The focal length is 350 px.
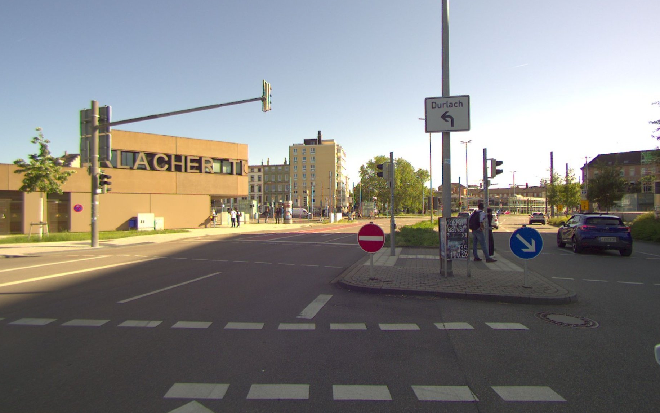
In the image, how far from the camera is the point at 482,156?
11.7 meters

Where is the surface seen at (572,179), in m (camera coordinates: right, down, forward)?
(26.23, -2.79, 38.45)

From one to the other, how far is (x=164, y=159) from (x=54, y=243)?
1547 cm

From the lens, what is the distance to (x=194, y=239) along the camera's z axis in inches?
675

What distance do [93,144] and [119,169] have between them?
43.1 feet

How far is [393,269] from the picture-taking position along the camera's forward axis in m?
8.11

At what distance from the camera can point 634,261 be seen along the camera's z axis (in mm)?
11273

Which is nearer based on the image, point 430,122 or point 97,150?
point 430,122

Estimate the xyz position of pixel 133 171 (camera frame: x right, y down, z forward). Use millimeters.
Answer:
(-15483, -2641, 27882)

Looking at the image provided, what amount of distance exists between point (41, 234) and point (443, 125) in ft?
67.8

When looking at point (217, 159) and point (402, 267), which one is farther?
point (217, 159)

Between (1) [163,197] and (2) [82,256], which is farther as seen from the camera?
(1) [163,197]

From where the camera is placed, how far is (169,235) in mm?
19451

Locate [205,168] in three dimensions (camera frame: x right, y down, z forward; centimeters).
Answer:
(-1109, -319, 3143)

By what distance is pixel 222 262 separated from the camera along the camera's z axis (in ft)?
32.2

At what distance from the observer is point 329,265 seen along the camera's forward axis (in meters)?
9.57

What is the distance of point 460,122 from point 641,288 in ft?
16.0

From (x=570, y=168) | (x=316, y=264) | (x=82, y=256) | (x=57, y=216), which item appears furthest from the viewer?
(x=570, y=168)

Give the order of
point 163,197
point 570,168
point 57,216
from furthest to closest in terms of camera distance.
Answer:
point 570,168 → point 163,197 → point 57,216

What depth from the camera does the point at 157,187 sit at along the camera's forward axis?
1138 inches

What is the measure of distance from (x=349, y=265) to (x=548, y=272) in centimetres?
496

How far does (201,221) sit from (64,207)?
9.66m

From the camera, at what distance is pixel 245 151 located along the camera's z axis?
33.5 metres
